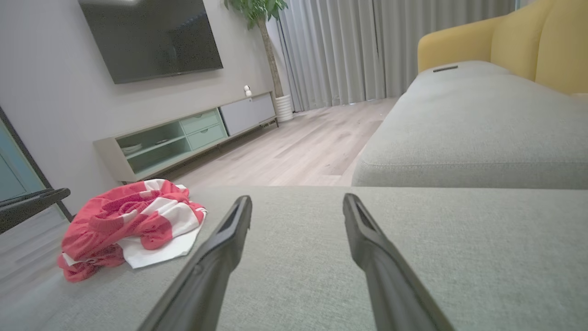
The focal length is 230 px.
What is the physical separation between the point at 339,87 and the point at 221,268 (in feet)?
12.973

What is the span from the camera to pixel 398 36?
2956mm

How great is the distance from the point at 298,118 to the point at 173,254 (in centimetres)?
335.2

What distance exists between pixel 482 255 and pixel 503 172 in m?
0.321

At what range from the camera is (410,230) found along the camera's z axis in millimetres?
234

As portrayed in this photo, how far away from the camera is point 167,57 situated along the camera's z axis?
84.52 inches

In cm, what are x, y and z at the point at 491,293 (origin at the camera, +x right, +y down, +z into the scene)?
(13.9, 7.7, 15.5)

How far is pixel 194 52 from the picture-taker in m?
2.378

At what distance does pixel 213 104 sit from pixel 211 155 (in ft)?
2.169

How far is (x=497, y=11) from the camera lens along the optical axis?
238.8cm

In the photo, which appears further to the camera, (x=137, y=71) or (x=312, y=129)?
(x=312, y=129)

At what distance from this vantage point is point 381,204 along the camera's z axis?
29.9cm

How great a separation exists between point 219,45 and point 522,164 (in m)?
3.183

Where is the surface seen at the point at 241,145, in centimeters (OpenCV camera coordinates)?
(-63.7, -46.6, 271.2)

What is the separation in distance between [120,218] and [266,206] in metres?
0.205

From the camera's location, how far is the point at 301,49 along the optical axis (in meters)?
3.638

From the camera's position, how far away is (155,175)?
2.127m

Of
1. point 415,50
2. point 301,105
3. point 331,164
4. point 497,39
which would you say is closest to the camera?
point 331,164

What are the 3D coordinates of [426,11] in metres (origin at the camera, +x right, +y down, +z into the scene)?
(1.626, -2.125, 2.702)

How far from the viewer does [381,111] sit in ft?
8.430

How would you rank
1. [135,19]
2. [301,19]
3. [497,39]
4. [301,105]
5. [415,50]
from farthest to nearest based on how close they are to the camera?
1. [301,105]
2. [301,19]
3. [415,50]
4. [135,19]
5. [497,39]

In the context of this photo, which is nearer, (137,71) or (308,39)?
(137,71)
